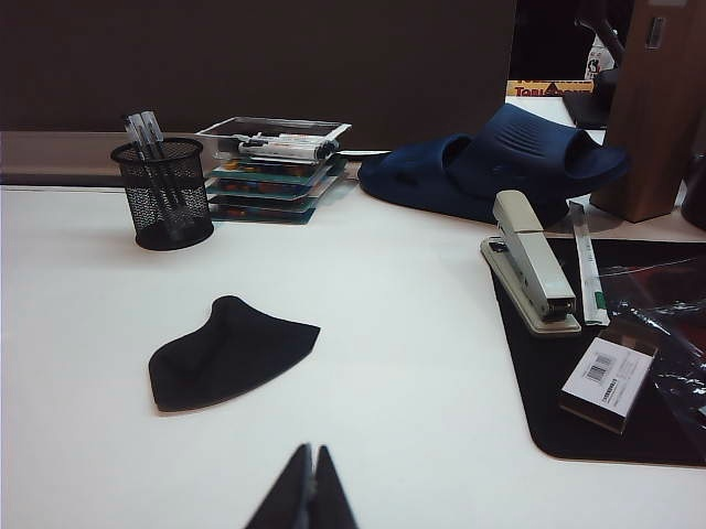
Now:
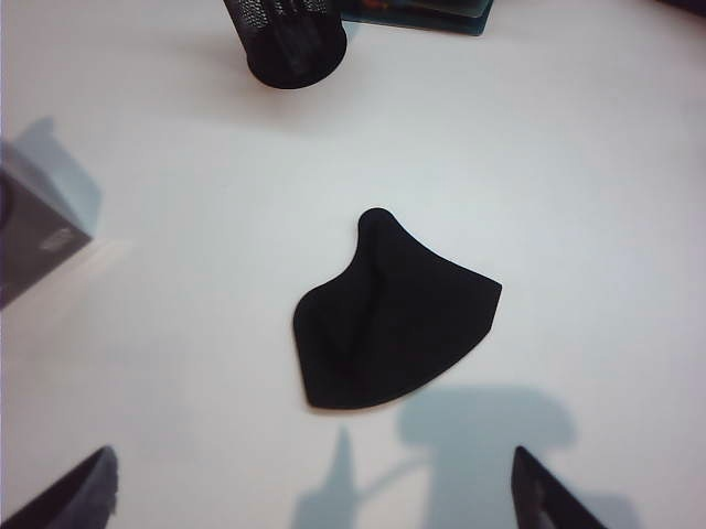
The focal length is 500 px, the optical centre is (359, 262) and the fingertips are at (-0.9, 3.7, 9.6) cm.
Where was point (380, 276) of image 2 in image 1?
[228, 328]
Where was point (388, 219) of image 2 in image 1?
[236, 300]
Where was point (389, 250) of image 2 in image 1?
[236, 315]
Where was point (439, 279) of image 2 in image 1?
[274, 328]
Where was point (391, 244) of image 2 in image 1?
[237, 312]
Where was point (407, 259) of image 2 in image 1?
[250, 319]
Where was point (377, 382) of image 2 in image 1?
[216, 387]
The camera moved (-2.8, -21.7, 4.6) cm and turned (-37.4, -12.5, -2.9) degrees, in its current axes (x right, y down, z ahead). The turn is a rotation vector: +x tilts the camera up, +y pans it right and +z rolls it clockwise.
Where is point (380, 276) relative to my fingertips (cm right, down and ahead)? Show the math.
In image 1: (228, 328)
Lens distortion: small
With the camera's turn undone = (228, 328) rotated by (37.4, 12.5, 2.9) degrees = (339, -28)
Parallax in y = -28 - 276 = -304 px
Pixels from centre = -28 - 262 = -290 px
Depth = (focal length * move down - pixels from centre * move ahead) / parallax = (500 * (-21.7) - (-290) * 4.6) / (-304) = (-10850 - (-1334)) / (-304) = -9516 / (-304) = 31.3 cm
Right of the camera = (x - centre x) * depth / focal length = (380 - 359) * 31.3 / 500 = 1.3 cm
Down from the camera = (y - centre y) * depth / focal length = (276 - 262) * 31.3 / 500 = 0.9 cm
Offset = (right, down, depth) - fingertips = (1.3, 0.9, 31.3) - (-0.9, 3.7, 9.6) = (2.2, -2.8, 21.7) cm
Would the fingertips close on that exact spot? no
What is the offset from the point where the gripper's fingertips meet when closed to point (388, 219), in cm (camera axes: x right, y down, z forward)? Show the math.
In image 1: (236, 300)
Lens distortion: small
With the camera's turn undone = (236, 300) rotated by (37.4, 12.5, 2.9) degrees = (347, -65)
Parallax in y = -65 - 219 = -284 px
Pixels from centre = -65 - 262 = -327 px
Depth = (focal length * move down - pixels from centre * move ahead) / parallax = (500 * (-21.7) - (-327) * 4.6) / (-284) = (-10850 - (-1504.2)) / (-284) = -9345.8 / (-284) = 32.9 cm
Right of the camera = (x - centre x) * depth / focal length = (388 - 359) * 32.9 / 500 = 1.9 cm
Down from the camera = (y - centre y) * depth / focal length = (219 - 262) * 32.9 / 500 = -2.8 cm
Offset = (right, down, depth) - fingertips = (1.9, -2.8, 32.9) - (-0.9, 3.7, 9.6) = (2.8, -6.5, 23.3) cm
Would the fingertips close on that exact spot? no
